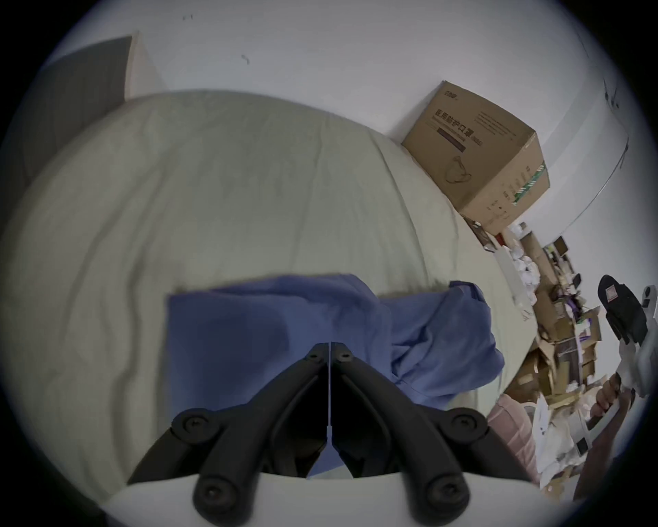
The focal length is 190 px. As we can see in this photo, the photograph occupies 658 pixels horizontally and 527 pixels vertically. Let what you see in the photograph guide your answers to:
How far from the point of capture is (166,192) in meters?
0.168

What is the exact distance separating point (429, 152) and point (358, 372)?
948 millimetres

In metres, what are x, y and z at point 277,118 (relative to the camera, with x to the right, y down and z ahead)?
(-0.142, -0.395, 0.422)

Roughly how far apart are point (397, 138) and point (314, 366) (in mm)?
1128

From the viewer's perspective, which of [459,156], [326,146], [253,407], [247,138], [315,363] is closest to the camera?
[253,407]

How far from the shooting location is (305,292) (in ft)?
0.593

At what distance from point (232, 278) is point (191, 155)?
22.5cm

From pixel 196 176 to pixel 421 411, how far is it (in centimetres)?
30.5

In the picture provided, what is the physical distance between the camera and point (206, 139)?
253 millimetres

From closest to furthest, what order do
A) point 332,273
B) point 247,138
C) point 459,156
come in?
point 332,273, point 247,138, point 459,156

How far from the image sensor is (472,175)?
0.547 metres

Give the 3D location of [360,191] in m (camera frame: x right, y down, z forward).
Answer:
(0.060, -0.138, 0.351)

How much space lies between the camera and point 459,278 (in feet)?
1.151

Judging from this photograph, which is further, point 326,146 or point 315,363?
point 326,146

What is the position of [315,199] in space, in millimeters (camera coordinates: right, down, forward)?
(-20, -95, 274)

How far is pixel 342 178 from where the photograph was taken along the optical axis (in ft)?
1.151

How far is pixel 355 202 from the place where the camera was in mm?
320

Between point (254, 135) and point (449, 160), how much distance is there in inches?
28.75

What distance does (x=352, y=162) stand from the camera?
0.425m

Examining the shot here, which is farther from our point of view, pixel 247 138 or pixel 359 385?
pixel 247 138

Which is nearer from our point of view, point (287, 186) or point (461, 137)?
point (287, 186)

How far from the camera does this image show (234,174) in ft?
0.758
